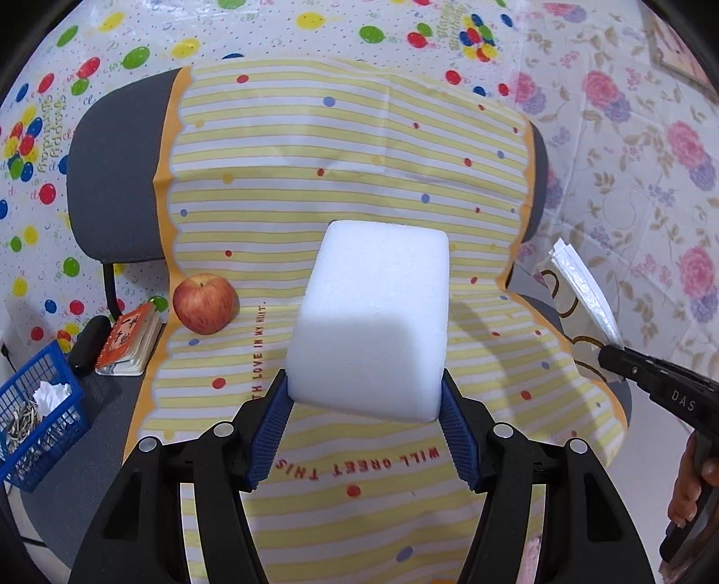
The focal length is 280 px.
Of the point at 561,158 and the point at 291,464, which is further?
the point at 561,158

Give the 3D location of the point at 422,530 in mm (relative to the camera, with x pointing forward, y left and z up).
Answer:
(142, -42, -156)

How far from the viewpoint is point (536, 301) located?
452 millimetres

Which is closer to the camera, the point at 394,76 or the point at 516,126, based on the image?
the point at 394,76

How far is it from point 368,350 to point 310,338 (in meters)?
0.03

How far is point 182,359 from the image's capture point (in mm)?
263

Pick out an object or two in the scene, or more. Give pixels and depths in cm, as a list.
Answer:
- white foam block (373,324): 11.5 cm
- apple (206,303): 27.9 cm
- striped cloth (360,148): 30.4 cm

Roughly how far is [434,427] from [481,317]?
0.23 m

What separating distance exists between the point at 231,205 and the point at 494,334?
38.9cm

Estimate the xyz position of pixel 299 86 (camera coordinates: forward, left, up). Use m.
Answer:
(0.252, 0.075, 0.265)

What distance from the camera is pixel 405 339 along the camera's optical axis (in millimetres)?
112

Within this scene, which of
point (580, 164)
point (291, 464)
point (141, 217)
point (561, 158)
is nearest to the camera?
point (291, 464)

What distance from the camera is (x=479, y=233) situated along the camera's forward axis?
1.372 ft

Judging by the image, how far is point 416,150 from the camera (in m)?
0.33

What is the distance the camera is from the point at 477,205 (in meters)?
0.39

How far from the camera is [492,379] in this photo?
286 millimetres

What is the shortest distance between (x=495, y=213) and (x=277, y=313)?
14.93 inches

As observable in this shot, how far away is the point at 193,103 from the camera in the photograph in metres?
0.23
